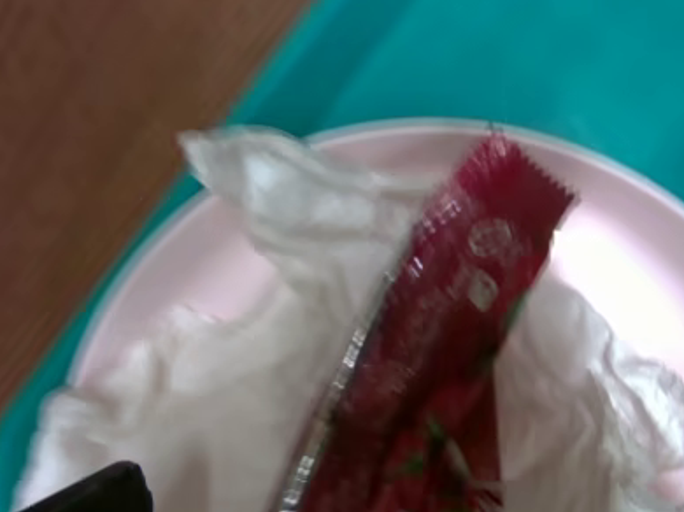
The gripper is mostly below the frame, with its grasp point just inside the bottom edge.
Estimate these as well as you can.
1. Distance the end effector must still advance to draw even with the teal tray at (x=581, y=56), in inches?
3.5 in
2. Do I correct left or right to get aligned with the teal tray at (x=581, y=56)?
right
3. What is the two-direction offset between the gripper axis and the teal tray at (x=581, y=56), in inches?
1.6 in to the right; 2.5 in up
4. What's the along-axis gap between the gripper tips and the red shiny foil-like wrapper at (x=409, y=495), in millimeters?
11 mm
